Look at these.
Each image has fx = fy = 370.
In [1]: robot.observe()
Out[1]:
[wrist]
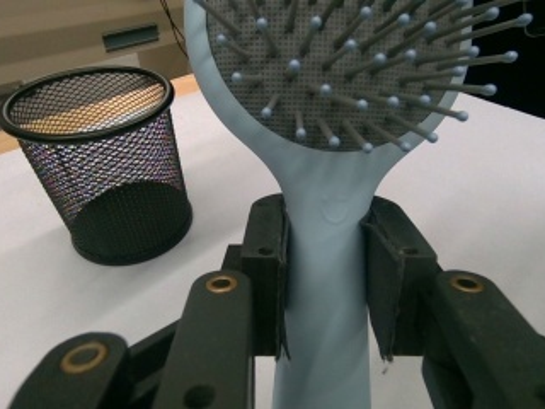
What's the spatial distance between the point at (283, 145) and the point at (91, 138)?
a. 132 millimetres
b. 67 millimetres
a. 132 millimetres
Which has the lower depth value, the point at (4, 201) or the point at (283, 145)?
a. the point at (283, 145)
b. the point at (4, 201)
a. the point at (283, 145)
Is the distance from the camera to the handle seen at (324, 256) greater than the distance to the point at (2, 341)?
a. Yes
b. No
b. No
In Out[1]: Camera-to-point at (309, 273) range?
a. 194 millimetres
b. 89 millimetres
b. 89 millimetres
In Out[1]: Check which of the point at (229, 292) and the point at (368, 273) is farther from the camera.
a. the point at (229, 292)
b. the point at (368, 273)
b. the point at (368, 273)
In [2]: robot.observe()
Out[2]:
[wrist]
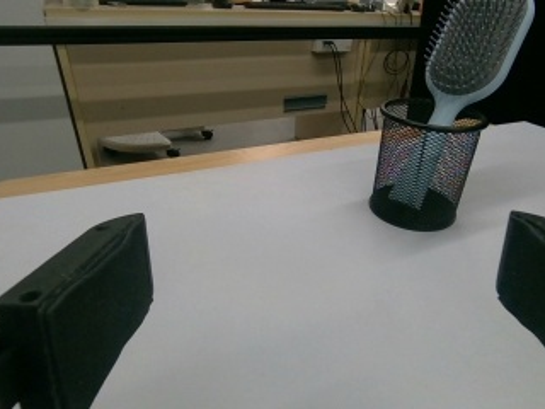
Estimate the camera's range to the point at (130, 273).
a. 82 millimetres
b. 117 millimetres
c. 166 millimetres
a. 82 millimetres
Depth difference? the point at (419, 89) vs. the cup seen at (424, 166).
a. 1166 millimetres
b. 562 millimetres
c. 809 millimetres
a. 1166 millimetres
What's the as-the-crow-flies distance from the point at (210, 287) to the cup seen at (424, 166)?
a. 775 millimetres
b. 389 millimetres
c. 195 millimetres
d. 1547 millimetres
c. 195 millimetres
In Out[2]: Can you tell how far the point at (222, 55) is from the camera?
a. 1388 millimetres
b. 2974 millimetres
a. 1388 millimetres
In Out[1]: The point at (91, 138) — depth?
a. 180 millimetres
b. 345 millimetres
a. 180 millimetres
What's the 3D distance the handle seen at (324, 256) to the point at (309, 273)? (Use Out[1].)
6 millimetres
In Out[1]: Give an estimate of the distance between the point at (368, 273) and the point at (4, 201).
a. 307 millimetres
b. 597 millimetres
a. 307 millimetres
